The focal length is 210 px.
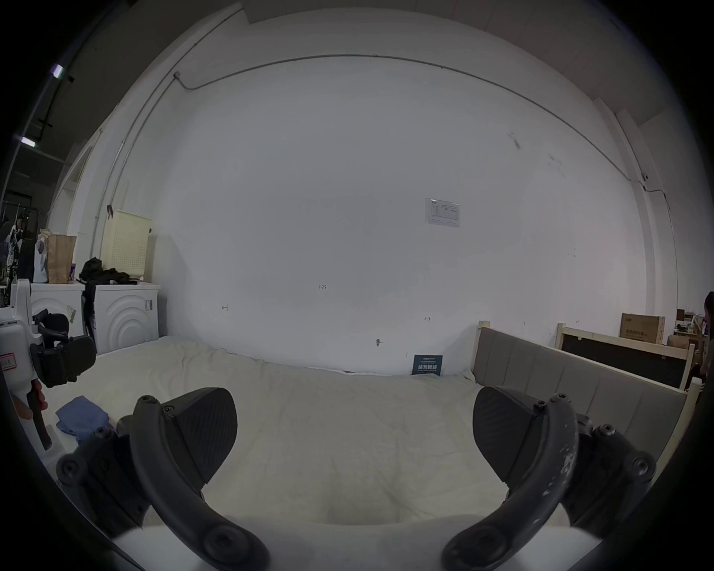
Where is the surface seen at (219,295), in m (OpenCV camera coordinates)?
(-0.899, 0.060, 1.188)

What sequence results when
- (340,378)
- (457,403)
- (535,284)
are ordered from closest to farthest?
(457,403)
(340,378)
(535,284)

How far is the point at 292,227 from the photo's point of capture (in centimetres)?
118.5

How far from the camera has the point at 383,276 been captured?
116.9 cm

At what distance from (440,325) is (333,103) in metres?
1.735

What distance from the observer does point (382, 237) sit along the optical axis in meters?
1.173

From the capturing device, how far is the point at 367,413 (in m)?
0.689

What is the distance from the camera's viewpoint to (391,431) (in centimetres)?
58.3

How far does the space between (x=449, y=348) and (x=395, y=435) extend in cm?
74.1

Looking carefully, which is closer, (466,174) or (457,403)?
(457,403)

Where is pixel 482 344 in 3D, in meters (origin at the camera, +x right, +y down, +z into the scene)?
(0.691, 0.321, 1.005)

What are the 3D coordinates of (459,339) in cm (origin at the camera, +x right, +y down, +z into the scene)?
(61.3, 32.4, 115.1)

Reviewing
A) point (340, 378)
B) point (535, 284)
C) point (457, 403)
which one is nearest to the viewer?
point (457, 403)

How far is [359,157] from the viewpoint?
1.182m

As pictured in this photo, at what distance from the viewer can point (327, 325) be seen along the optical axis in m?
1.168

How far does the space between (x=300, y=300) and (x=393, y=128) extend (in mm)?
1302

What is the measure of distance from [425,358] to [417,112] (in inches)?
67.57

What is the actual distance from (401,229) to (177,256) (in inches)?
63.50

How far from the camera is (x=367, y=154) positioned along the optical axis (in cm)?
118.1

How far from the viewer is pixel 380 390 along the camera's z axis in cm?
89.8

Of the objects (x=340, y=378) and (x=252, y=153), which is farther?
(x=252, y=153)

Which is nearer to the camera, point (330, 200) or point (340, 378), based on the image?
point (340, 378)

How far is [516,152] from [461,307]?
1.380 m
